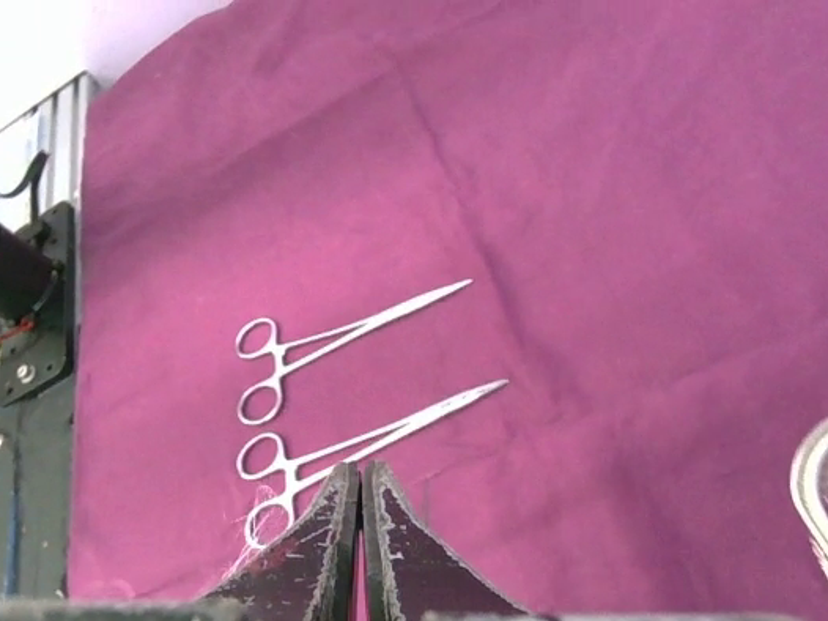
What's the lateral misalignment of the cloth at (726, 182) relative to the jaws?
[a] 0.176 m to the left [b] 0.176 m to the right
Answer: [b] 0.176 m to the right
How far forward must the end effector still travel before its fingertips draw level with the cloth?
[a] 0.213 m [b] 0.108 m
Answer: [a] 0.213 m
